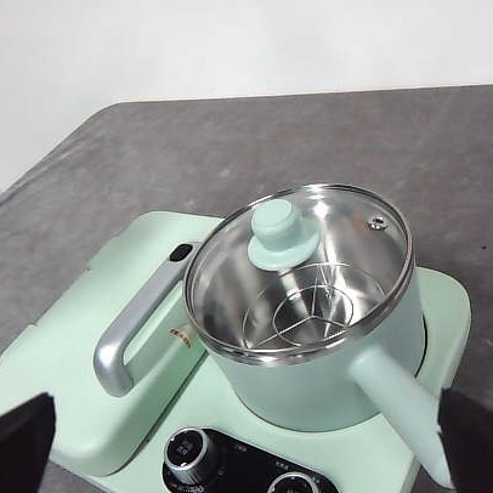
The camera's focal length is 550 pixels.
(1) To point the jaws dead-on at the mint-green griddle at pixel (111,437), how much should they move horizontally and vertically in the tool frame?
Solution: Move 0.097 meters to the left and 0.175 meters down.
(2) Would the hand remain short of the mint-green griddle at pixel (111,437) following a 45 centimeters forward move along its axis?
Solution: No
